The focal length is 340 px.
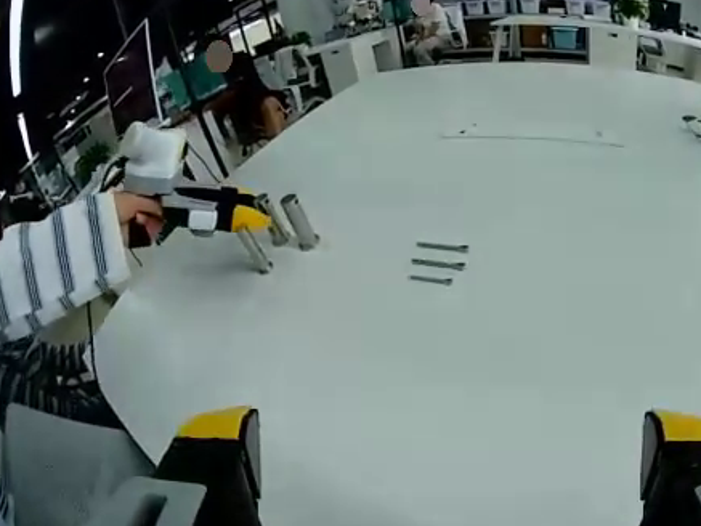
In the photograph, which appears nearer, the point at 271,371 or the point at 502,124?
the point at 271,371

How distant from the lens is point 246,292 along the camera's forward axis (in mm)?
369

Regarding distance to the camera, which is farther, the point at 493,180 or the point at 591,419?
the point at 493,180

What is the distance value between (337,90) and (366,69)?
0.384 meters

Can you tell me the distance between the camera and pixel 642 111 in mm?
411

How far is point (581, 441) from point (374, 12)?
493.6 cm

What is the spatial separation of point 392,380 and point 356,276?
0.391 ft

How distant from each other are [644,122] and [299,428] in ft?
2.165

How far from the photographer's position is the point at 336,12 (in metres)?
4.721

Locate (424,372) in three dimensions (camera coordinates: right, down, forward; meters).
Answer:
(0.050, 0.079, 0.228)

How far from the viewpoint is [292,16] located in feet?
16.046

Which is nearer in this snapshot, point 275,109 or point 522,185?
point 522,185

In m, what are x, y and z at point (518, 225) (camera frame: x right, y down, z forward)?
(0.164, -0.038, 0.302)

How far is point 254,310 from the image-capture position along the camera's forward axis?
342mm

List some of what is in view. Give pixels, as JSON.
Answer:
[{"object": "striped sleeve", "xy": [13, 284]}]

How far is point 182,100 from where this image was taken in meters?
1.693

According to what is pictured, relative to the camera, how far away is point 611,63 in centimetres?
172.0

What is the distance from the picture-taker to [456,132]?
50.2 cm
